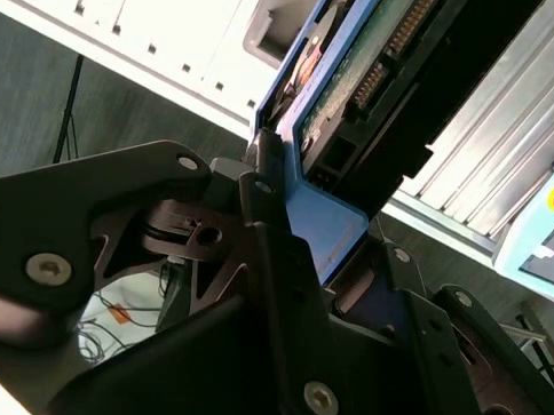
[request] the disk @ (x=397, y=41) further from lens than the spot at (x=519, y=160)
[reply] Nope
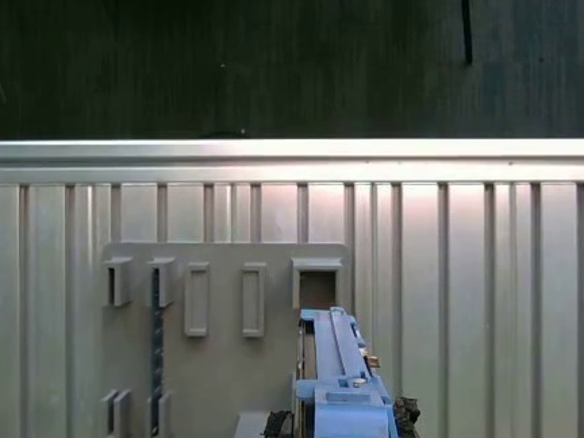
[request] the disk @ (x=339, y=400) further from lens than the spot at (x=29, y=273)
[reply] Nope
